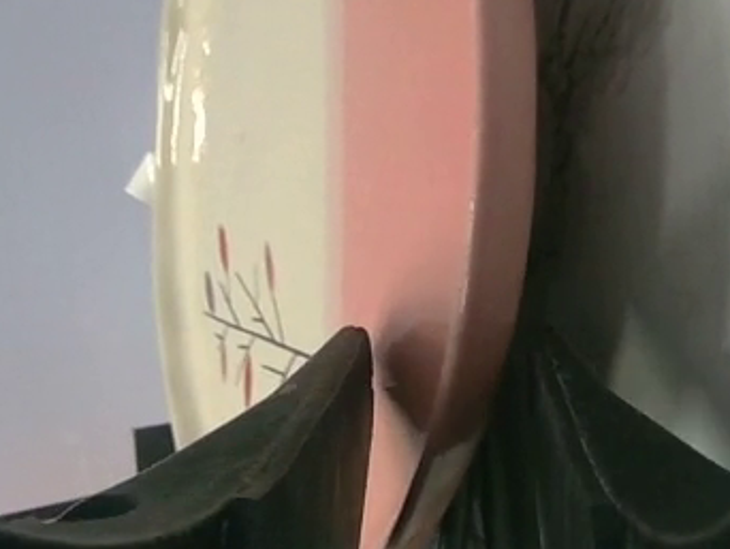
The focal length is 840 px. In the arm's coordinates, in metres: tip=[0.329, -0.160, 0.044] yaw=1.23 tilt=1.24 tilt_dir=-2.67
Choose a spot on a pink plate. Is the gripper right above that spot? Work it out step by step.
Pink plate: at (344, 152)
Spot straight below the gripper: (600, 321)
Gap right in the image ≈ -0.037 m
Gap up in the image ≈ 0.033 m
Image right, in the arm's axes = (cos(yaw), sin(yaw)) = (cos(1.23), sin(1.23)) = (0.334, 0.942)
Image up, in the arm's axes = (-sin(yaw), cos(yaw)) = (-0.942, 0.334)
Move = gap right × image right + gap up × image up = -0.037 × (0.334, 0.942) + 0.033 × (-0.942, 0.334) = (-0.043, -0.024) m
New position = tip + move = (0.329, -0.160) + (-0.043, -0.024) = (0.286, -0.184) m
Length of the move = √((-0.043)² + (-0.024)²) = 0.049 m
Lined up (within 0.02 m)? 0.049 ≥ 0.02, so no
